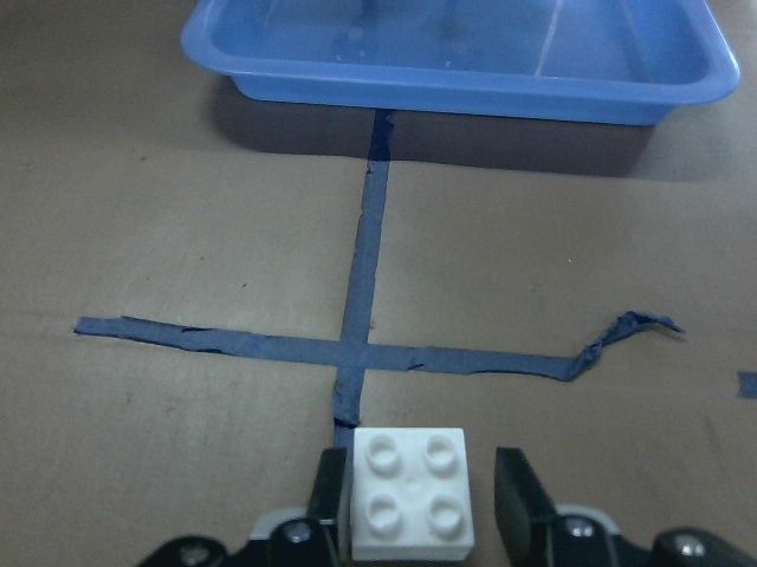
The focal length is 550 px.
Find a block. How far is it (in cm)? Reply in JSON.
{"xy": [411, 514], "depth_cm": 14.4}
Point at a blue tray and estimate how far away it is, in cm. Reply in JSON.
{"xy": [619, 62], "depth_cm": 31.0}
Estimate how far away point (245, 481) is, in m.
0.172
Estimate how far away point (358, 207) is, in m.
0.242
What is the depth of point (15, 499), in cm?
16.7
